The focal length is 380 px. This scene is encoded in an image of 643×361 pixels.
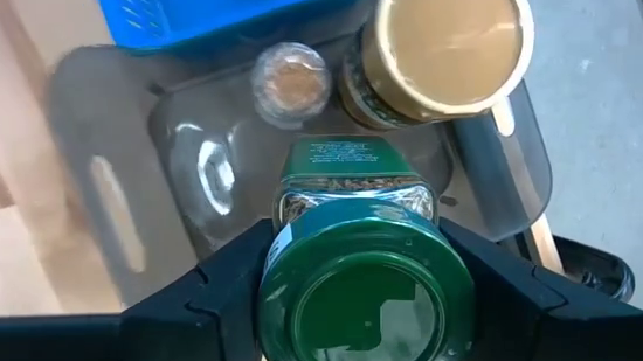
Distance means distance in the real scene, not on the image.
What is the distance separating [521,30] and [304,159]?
3.67 inches

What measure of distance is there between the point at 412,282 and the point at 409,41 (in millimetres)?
91

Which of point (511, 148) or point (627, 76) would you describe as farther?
point (627, 76)

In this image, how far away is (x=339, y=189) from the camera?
3.71 inches

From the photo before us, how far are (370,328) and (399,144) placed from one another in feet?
0.617

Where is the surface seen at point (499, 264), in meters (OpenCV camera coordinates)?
(0.036, 0.017, 0.076)

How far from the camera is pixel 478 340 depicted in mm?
79

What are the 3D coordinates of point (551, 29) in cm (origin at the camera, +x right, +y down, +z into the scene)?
(69.4, -45.5, 112.7)

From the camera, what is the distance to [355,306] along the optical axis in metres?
0.073

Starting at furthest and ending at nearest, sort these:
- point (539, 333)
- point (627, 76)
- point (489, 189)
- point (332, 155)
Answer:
point (627, 76)
point (489, 189)
point (332, 155)
point (539, 333)

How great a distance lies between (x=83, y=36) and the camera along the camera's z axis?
0.229 meters

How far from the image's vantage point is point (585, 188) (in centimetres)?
116.2

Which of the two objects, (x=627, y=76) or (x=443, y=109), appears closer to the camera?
(x=443, y=109)

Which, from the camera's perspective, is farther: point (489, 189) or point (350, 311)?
point (489, 189)

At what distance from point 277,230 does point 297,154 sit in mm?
31

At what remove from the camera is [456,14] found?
0.437 feet

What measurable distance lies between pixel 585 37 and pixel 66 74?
1.376m

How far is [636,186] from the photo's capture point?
1178 millimetres

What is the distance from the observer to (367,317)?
0.242 ft

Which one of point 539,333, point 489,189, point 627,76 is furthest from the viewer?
point 627,76

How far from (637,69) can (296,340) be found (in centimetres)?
152.4

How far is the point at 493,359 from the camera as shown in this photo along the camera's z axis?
74 millimetres

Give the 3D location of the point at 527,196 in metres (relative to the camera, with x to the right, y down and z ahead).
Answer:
(0.097, 0.008, 0.178)
